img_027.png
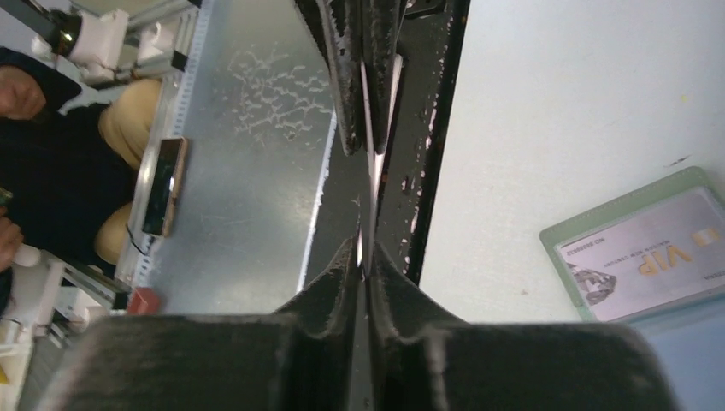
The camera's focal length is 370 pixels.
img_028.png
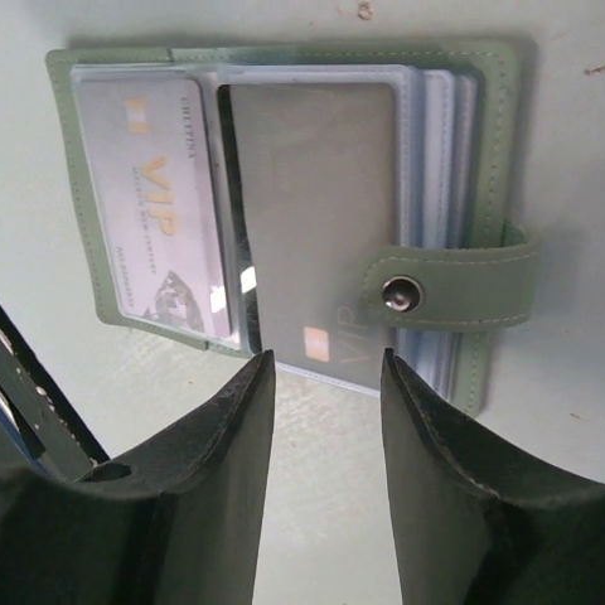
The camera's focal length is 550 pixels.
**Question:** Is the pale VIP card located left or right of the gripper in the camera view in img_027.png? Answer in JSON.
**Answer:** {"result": "right"}

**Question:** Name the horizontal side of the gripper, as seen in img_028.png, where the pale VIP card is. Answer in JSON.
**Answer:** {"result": "left"}

